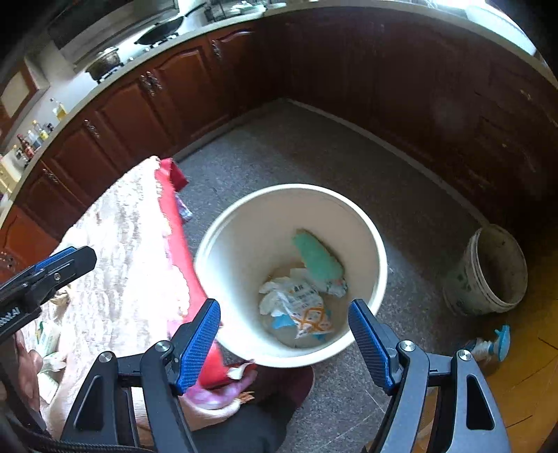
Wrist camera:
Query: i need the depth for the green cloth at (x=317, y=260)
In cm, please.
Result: 44.4 cm
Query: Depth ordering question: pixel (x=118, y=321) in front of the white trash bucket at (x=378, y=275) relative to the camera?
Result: yes
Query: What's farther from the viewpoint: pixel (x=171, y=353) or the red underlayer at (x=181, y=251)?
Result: the red underlayer at (x=181, y=251)
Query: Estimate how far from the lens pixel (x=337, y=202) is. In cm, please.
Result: 31.3 cm
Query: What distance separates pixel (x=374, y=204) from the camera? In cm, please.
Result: 82.1 cm
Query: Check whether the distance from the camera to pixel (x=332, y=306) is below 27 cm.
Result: no
